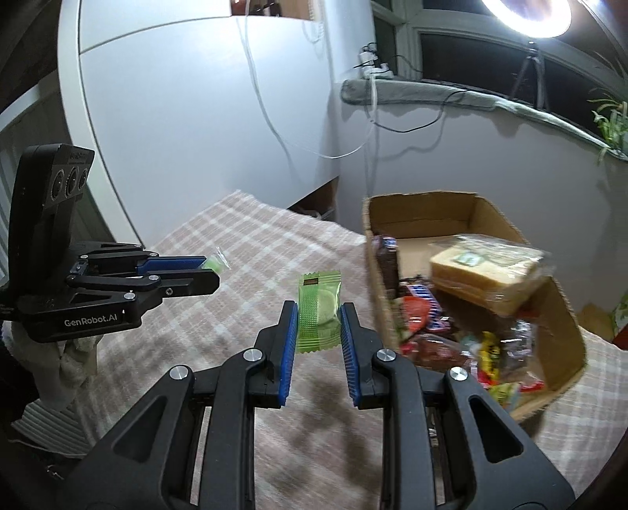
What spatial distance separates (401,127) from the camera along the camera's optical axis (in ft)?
1.857

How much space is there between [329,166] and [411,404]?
0.757m

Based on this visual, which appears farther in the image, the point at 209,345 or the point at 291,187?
the point at 291,187

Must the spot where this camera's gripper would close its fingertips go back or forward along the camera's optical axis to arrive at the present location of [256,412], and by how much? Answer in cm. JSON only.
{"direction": "forward", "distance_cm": 3.3}

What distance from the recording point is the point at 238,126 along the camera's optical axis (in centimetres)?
45.0

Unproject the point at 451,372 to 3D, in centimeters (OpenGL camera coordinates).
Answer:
(4.6, -4.2, -6.4)

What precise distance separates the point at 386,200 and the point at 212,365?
265 mm

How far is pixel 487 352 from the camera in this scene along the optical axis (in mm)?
147

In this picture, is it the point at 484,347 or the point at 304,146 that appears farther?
the point at 304,146

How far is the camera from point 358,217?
2.784ft

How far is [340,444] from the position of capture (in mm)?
137

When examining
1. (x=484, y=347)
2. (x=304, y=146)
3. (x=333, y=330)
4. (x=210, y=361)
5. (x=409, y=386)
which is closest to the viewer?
(x=409, y=386)

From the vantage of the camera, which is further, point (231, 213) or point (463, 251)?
point (231, 213)

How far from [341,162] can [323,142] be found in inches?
4.30

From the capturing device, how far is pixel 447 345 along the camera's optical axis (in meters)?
0.142

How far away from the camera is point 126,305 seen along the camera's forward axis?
93 millimetres

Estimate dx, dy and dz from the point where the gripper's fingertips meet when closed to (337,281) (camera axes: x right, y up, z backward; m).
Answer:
(0.011, 0.018, -0.005)

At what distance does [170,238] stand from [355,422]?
0.398 metres

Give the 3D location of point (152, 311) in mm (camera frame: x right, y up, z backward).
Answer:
(-210, -81, -250)

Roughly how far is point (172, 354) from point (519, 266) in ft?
1.098

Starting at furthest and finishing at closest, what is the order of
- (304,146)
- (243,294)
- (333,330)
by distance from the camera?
(304,146), (243,294), (333,330)

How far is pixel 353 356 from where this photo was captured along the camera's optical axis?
8.2cm

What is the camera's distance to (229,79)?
381 mm

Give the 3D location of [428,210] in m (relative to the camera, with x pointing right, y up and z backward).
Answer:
(0.146, 0.048, -0.287)

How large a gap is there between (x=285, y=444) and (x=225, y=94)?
54.9cm

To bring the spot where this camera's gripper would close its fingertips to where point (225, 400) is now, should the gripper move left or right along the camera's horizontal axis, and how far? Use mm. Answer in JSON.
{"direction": "left", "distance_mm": 27}

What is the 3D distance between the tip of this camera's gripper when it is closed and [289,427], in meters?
0.109
